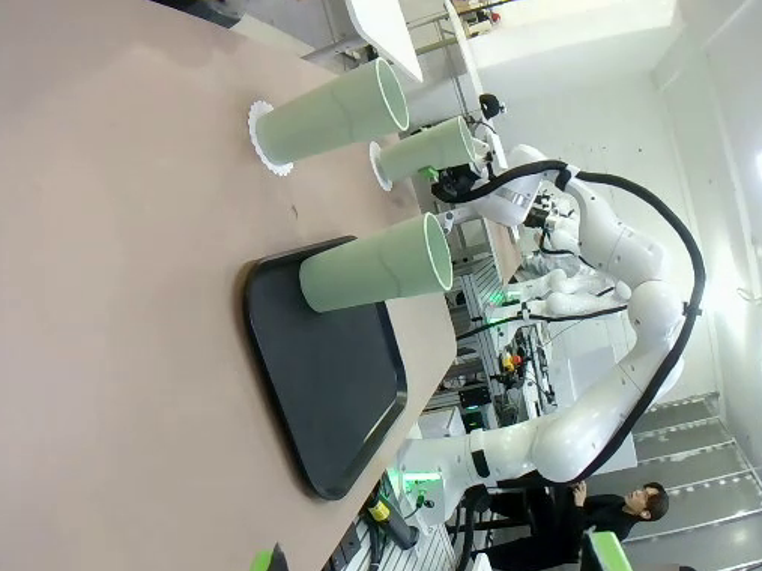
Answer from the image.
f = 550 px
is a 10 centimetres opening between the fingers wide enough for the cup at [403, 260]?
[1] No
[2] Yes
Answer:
[2] Yes
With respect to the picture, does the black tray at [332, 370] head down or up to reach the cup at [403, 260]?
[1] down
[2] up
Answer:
[2] up
